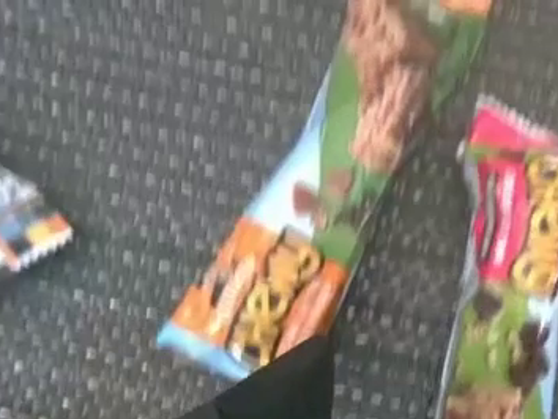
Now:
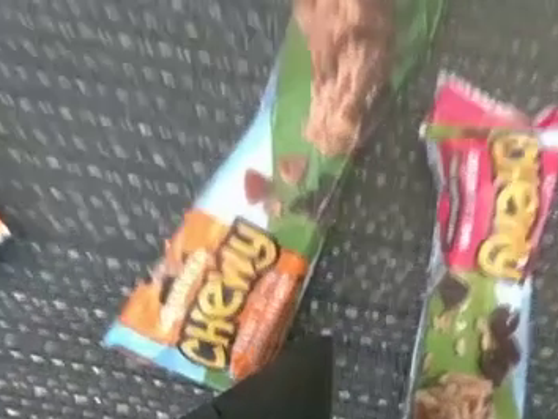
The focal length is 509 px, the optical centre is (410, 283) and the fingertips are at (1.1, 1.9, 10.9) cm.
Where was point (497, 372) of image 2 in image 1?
[526, 384]
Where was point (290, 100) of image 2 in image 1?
[338, 118]
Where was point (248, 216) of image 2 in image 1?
[295, 226]
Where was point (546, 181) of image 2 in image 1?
out of view
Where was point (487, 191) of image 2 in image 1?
[522, 209]
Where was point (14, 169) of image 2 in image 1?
[79, 176]
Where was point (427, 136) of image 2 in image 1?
[465, 155]
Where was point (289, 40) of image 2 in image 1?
[337, 62]
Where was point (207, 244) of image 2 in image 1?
[256, 252]
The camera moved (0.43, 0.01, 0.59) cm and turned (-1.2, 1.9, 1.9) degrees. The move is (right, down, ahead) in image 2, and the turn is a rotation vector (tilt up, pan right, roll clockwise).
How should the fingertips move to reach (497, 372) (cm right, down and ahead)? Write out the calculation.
Same point in image 1: (526, 384)
Lens distortion: small
Without the rotation = (526, 384) rotated by (1.2, -1.9, -1.9) degrees = (511, 369)
Shift in x = 511 − 497 = 14 px
Pixels from centre = 511 − 410 = 101 px
Depth = (focal length × move right − pixels from centre × move ahead) / shift = (509 × 0.43 − 101 × 0.59) / 14 = (218.87 − 59.59) / 14 = 159.28 / 14 = 11.4 cm
Right of the camera = (x − centre x) × depth / focal length = (497 − 410) × 11.4 / 509 = 1.9 cm
Down from the camera = (y − centre y) × depth / focal length = (372 − 283) × 11.4 / 509 = 2.0 cm
From the fingertips = (right, down, depth) − fingertips = (1.9, 2.0, 11.4) − (1.1, 1.9, 10.9) = (0.8, 0.1, 0.5) cm
Is that point where the fingertips would close? yes
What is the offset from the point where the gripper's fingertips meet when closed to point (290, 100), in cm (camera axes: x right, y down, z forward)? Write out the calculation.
Same point in image 1: (338, 118)
Lens distortion: small
Without the rotation = (338, 118) rotated by (1.2, -1.9, -1.9) degrees = (314, 108)
Shift in x = 314 − 290 = 24 px
Pixels from centre = 314 − 410 = -96 px
Depth = (focal length × move right − pixels from centre × move ahead) / shift = (509 × 0.43 − (-96) × 0.59) / 24 = (218.87 − (-56.64)) / 24 = 275.51 / 24 = 11.5 cm
Right of the camera = (x − centre x) × depth / focal length = (290 − 410) × 11.5 / 509 = -2.7 cm
Down from the camera = (y − centre y) × depth / focal length = (100 − 283) × 11.5 / 509 = -4.1 cm
From the fingertips = (right, down, depth) − fingertips = (-2.7, -4.1, 11.5) − (1.1, 1.9, 10.9) = (-3.8, -6.0, 0.6) cm
Is that point where the fingertips would close? no
